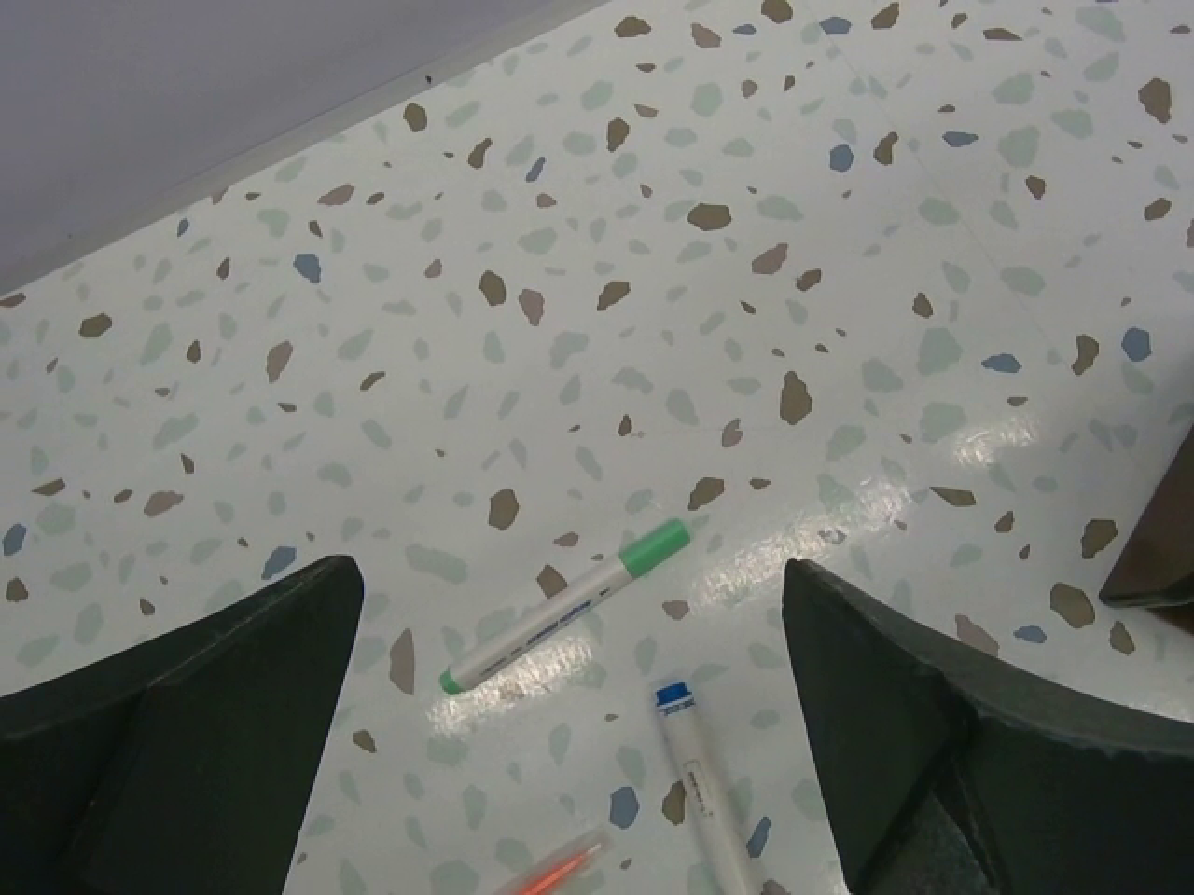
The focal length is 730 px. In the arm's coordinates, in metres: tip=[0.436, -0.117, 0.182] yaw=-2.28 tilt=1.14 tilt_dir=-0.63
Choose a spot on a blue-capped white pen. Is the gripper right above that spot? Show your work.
Blue-capped white pen: at (700, 765)
Spot straight below the gripper: (650, 626)
Gap right in the picture: about 0.020 m
Gap up in the picture: about -0.053 m
Picture right, in the arm's axes = (cos(yaw), sin(yaw)) = (cos(-2.28), sin(-2.28)) = (-0.651, -0.759)
Picture up, in the arm's axes = (-sin(yaw), cos(yaw)) = (0.759, -0.651)
Move = gap right * picture right + gap up * picture up = 0.020 * (-0.651, -0.759) + (-0.053) * (0.759, -0.651) = (-0.053, 0.019) m
New position = tip + move = (0.436, -0.117) + (-0.053, 0.019) = (0.383, -0.098) m
Length of the move = sqrt((-0.053)^2 + 0.019^2) = 0.056 m
Lined up (within 0.02 m)? 0.056 >= 0.02, so no
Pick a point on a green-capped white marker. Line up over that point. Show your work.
Green-capped white marker: at (564, 605)
Spot straight below the gripper: (650, 626)
Gap right in the picture: about -0.036 m
Gap up in the picture: about 0.010 m
Picture right, in the arm's axes = (cos(yaw), sin(yaw)) = (cos(-2.28), sin(-2.28)) = (-0.651, -0.759)
Picture up, in the arm's axes = (-sin(yaw), cos(yaw)) = (0.759, -0.651)
Move = gap right * picture right + gap up * picture up = -0.036 * (-0.651, -0.759) + 0.010 * (0.759, -0.651) = (0.031, 0.021) m
New position = tip + move = (0.436, -0.117) + (0.031, 0.021) = (0.467, -0.096) m
Length of the move = sqrt(0.031^2 + 0.021^2) = 0.037 m
Lined up already (within 0.02 m)? 0.037 >= 0.02, so no
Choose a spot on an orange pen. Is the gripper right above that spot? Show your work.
Orange pen: at (562, 867)
Spot straight below the gripper: (650, 626)
Gap right in the picture: about -0.035 m
Gap up in the picture: about -0.092 m
Picture right, in the arm's axes = (cos(yaw), sin(yaw)) = (cos(-2.28), sin(-2.28)) = (-0.651, -0.759)
Picture up, in the arm's axes = (-sin(yaw), cos(yaw)) = (0.759, -0.651)
Move = gap right * picture right + gap up * picture up = -0.035 * (-0.651, -0.759) + (-0.092) * (0.759, -0.651) = (-0.047, 0.086) m
New position = tip + move = (0.436, -0.117) + (-0.047, 0.086) = (0.389, -0.031) m
Length of the move = sqrt((-0.047)^2 + 0.086^2) = 0.098 m
Lined up (within 0.02 m)? 0.098 >= 0.02, so no
